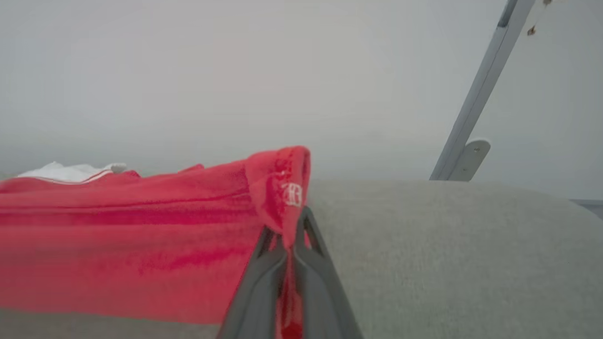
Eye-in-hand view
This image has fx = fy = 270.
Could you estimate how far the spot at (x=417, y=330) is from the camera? 8.4 inches.
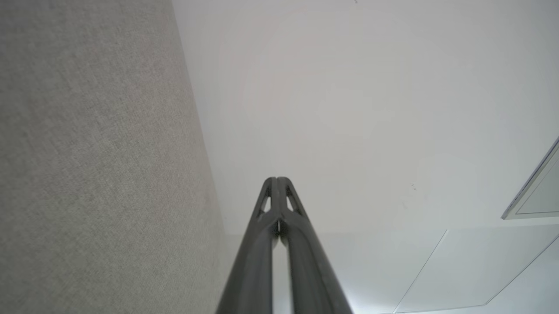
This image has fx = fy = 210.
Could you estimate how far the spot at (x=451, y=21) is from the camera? 17.1 inches.
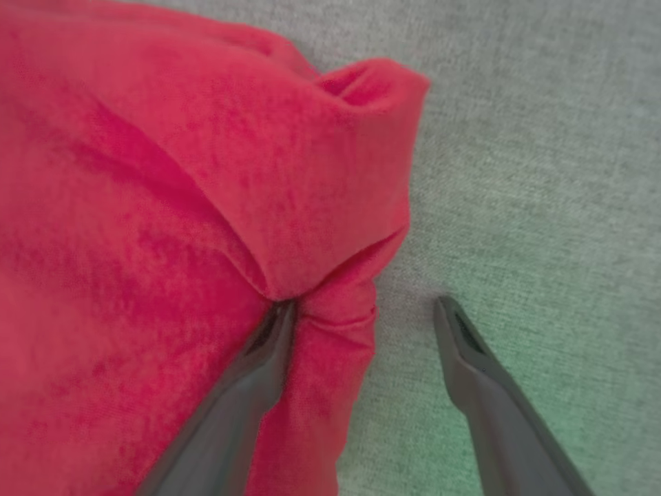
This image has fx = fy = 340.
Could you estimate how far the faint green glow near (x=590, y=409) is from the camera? 3.6 inches.
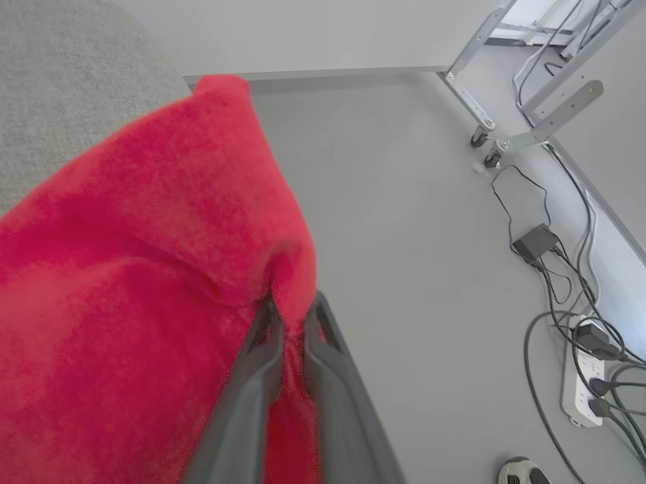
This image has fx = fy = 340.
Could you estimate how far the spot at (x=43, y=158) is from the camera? 6.3 inches.
